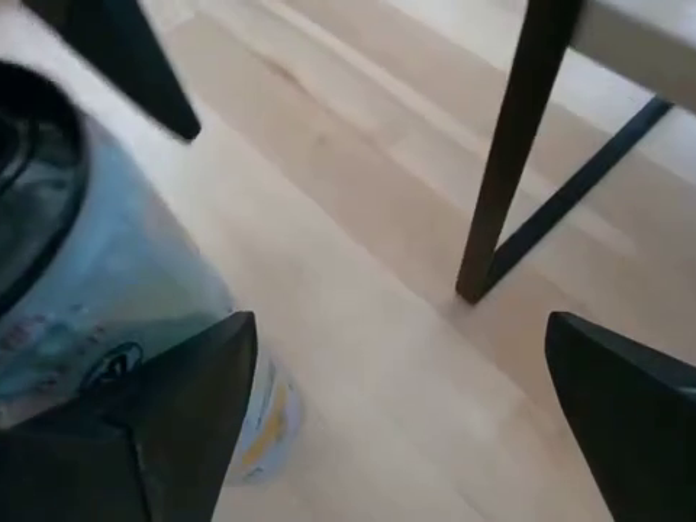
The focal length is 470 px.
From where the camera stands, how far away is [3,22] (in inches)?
13.88

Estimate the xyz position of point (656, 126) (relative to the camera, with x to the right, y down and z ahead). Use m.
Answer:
(0.166, -0.072, 0.250)

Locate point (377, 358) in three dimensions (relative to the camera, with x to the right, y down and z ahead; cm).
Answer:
(1.3, 4.3, 20.6)

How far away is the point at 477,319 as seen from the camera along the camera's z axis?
21.0cm

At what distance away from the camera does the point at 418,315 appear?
21.4cm

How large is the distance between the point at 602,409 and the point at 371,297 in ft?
0.457

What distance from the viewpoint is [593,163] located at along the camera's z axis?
24.3cm

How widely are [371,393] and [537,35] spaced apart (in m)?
0.148

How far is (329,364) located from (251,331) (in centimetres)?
11.0

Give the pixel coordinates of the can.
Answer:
[26, 276]

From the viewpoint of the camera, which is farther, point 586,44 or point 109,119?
point 109,119

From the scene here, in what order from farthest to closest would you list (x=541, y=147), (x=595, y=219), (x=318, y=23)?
(x=318, y=23) > (x=541, y=147) > (x=595, y=219)

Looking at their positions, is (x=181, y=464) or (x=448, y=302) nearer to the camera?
(x=181, y=464)

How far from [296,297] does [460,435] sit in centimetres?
9.4

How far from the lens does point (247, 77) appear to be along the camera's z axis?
0.297 metres

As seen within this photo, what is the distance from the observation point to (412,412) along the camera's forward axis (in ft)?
0.637

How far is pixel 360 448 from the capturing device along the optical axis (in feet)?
0.622

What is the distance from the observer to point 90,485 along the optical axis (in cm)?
5.1
